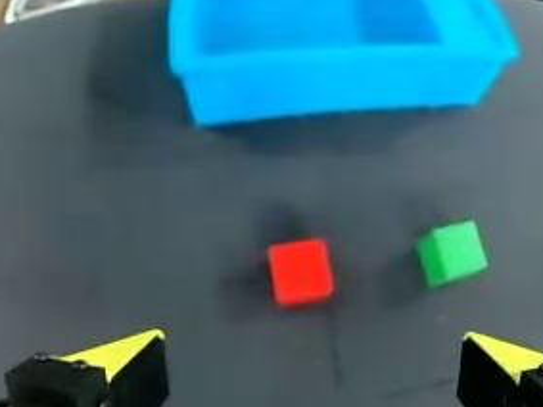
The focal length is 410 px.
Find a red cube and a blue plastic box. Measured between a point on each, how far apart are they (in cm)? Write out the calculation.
Red cube: pixel (302, 275), depth: about 21.4 cm
Blue plastic box: pixel (302, 16), depth: about 32.3 cm
Difference across the image: about 19.3 cm
Depth difference = 32.3 - 21.4 = 10.9 cm
Total distance = sqrt(difference across the image^2 + depth difference^2) = sqrt(19.3^2 + 10.9^2) = 22.2 cm
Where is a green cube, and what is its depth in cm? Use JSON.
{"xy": [451, 252], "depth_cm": 22.8}
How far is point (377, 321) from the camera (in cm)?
23.5
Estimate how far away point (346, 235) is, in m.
0.255
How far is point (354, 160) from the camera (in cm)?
27.6
